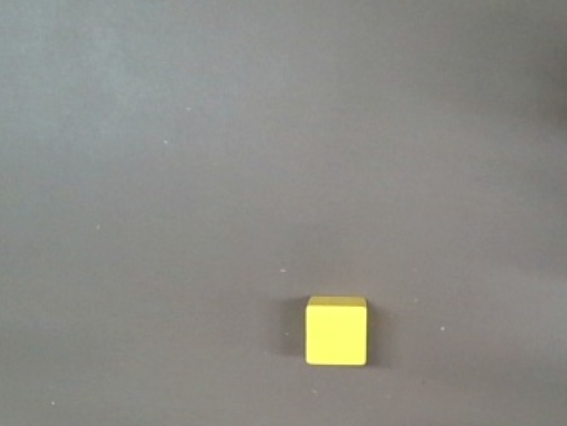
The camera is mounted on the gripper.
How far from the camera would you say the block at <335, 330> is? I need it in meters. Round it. About 0.52 m.
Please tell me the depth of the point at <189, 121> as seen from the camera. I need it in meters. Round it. About 0.58 m.
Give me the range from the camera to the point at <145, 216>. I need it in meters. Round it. About 0.58 m.
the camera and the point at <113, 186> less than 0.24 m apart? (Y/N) N.
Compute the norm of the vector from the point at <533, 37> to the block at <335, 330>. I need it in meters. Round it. About 0.30 m.
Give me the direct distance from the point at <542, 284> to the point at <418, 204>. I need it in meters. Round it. About 0.13 m.
